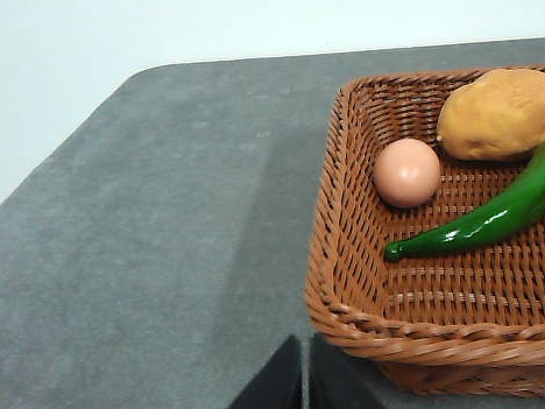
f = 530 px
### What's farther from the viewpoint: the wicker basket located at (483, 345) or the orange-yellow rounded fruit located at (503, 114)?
orange-yellow rounded fruit

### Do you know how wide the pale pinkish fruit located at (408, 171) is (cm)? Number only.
4.4

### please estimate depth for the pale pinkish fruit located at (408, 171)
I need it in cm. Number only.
33.2

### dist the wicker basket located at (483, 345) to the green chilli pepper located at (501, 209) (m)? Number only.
0.135

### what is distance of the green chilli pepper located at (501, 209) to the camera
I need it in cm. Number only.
30.5

